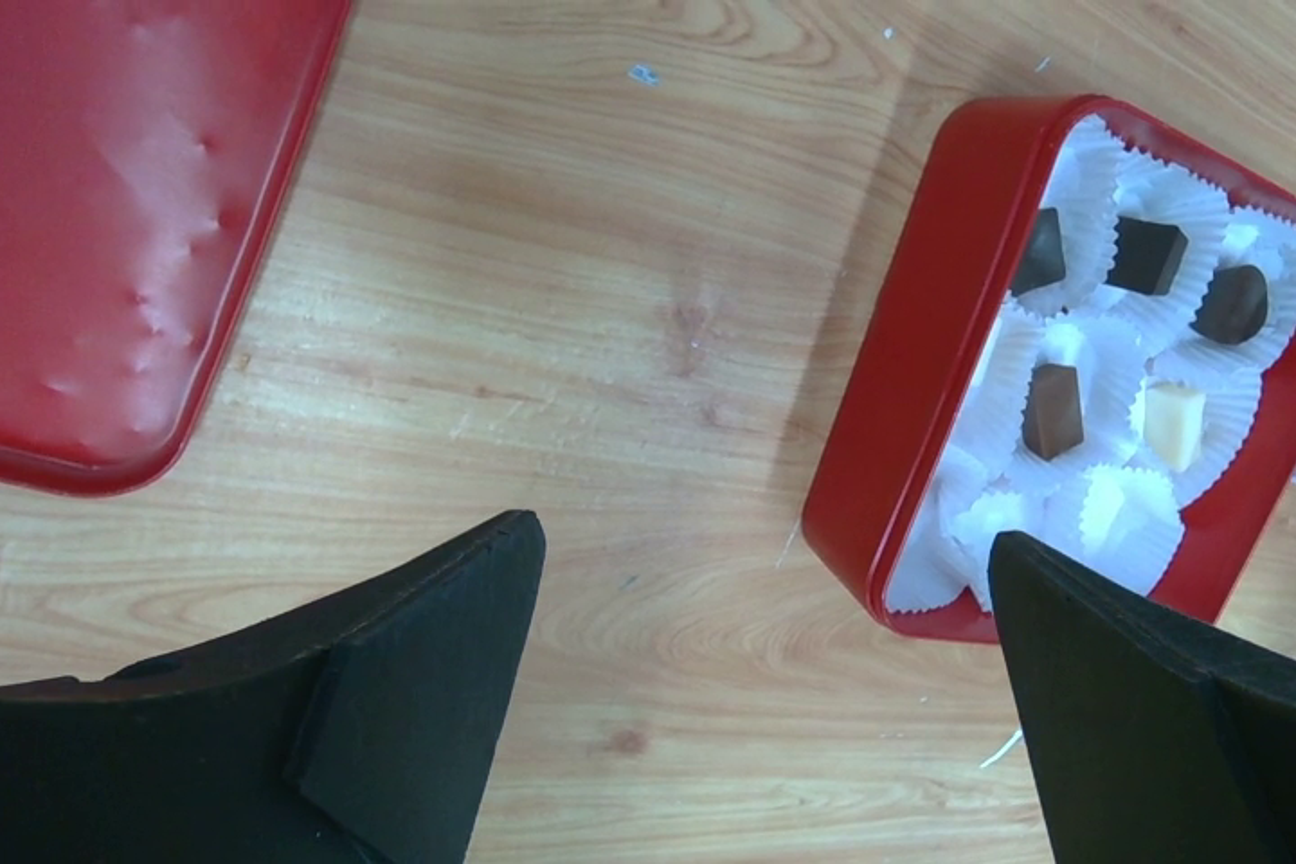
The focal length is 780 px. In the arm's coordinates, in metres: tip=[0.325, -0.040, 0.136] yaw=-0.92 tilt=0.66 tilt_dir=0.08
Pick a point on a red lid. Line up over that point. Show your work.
Red lid: at (155, 94)
Going straight down, the gripper lands at: (622, 381)
Offset right in the image ~ -0.113 m
Offset up in the image ~ 0.082 m
Image right, in the arm's axes = (cos(yaw), sin(yaw)) = (cos(-0.92), sin(-0.92)) = (0.606, -0.796)
Image up, in the arm's axes = (-sin(yaw), cos(yaw)) = (0.796, 0.606)
Move = offset right * image right + offset up * image up = -0.113 * (0.606, -0.796) + 0.082 * (0.796, 0.606) = (-0.003, 0.140) m
New position = tip + move = (0.325, -0.040) + (-0.003, 0.140) = (0.322, 0.100) m
Length of the move = sqrt((-0.003)**2 + 0.140**2) = 0.140 m
Lined up to begin with (within 0.02 m)? 0.140 >= 0.02, so no
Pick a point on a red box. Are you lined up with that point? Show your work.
Red box: at (962, 243)
Going straight down, the gripper lands at: (622, 381)
Offset right in the image ~ 0.102 m
Offset up in the image ~ 0.046 m
Image right, in the arm's axes = (cos(yaw), sin(yaw)) = (cos(-0.92), sin(-0.92)) = (0.606, -0.796)
Image up, in the arm's axes = (-sin(yaw), cos(yaw)) = (0.796, 0.606)
Move = offset right * image right + offset up * image up = 0.102 * (0.606, -0.796) + 0.046 * (0.796, 0.606) = (0.098, -0.053) m
New position = tip + move = (0.325, -0.040) + (0.098, -0.053) = (0.423, -0.093) m
Length of the move = sqrt(0.098**2 + (-0.053)**2) = 0.111 m
Lined up (within 0.02 m)? 0.111 >= 0.02, so no
